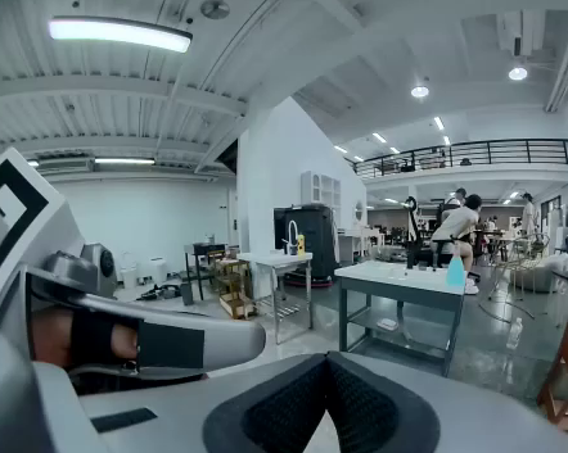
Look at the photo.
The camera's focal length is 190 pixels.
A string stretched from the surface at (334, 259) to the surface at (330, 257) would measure 0.12 metres.
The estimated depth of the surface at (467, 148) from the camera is 4.52 metres.
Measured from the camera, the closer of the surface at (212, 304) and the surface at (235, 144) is the surface at (212, 304).
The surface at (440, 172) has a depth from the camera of 4.98 metres.
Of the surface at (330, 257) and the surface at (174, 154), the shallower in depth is the surface at (330, 257).
